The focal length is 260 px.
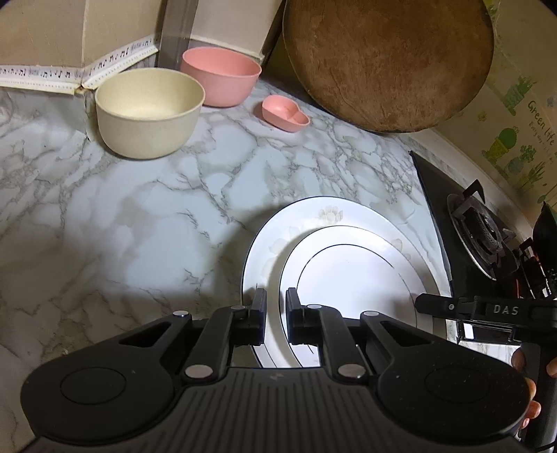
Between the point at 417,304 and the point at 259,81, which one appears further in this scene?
the point at 259,81

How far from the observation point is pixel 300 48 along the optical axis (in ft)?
1.077

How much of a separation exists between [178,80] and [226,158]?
108 mm

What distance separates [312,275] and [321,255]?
20mm

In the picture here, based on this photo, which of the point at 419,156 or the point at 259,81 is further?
the point at 419,156

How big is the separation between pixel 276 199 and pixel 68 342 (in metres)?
0.222

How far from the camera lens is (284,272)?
0.179 m

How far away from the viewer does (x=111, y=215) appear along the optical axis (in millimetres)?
182

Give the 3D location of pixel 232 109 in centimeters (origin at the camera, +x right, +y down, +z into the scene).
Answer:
(-5.8, -16.6, 32.7)

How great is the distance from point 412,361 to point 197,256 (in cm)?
16.8

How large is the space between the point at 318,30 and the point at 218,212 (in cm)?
31.4

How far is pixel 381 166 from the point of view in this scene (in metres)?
0.395

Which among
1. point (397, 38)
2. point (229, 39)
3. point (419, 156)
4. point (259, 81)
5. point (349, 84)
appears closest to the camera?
point (397, 38)

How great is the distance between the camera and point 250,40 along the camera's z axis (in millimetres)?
336

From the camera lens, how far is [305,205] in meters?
0.211

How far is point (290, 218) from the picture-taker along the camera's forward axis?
0.656 feet

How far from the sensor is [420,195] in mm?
400

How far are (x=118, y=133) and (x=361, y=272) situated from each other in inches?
9.59

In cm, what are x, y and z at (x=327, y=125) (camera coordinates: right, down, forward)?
(8.7, -17.5, 40.2)

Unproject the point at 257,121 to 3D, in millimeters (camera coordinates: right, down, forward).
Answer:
(-24, -149, 330)

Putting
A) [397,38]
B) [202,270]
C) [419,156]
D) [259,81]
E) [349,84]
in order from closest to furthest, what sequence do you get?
[202,270]
[397,38]
[349,84]
[259,81]
[419,156]

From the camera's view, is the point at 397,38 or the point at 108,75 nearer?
the point at 108,75

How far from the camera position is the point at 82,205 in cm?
17.5
